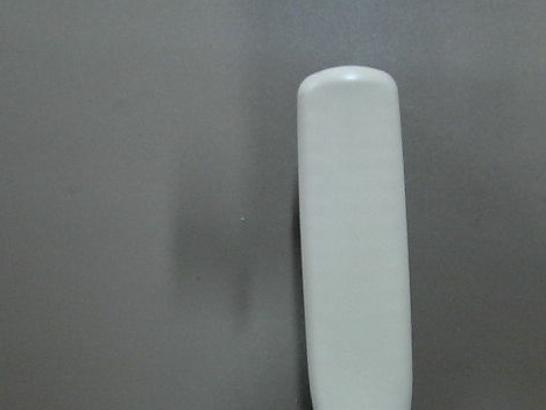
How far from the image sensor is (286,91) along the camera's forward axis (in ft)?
0.841

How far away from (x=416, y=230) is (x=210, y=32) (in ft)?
0.447

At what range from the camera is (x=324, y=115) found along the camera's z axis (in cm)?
20.9

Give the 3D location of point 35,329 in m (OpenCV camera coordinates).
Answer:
(-0.115, 0.060, 0.268)

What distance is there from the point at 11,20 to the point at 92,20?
42mm

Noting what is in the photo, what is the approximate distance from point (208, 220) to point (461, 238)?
0.390 ft

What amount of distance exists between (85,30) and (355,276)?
0.593 feet

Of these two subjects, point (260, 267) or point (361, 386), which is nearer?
point (361, 386)

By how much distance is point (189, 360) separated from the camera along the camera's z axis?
0.257 m

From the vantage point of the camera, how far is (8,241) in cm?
27.1

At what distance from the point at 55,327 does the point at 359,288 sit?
0.154 meters

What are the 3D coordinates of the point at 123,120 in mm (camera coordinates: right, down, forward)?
(-72, -41, 267)

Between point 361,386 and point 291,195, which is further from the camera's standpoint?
point 291,195

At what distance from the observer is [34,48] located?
274mm

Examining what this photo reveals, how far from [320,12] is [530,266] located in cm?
15.4

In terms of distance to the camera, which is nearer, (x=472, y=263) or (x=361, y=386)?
(x=361, y=386)

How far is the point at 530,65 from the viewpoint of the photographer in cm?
24.3

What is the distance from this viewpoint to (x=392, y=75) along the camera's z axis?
251 mm

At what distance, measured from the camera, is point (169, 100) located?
10.38 inches

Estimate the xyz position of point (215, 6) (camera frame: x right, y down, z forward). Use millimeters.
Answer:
(-27, -96, 262)

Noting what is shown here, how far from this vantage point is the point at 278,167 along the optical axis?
25.6 cm
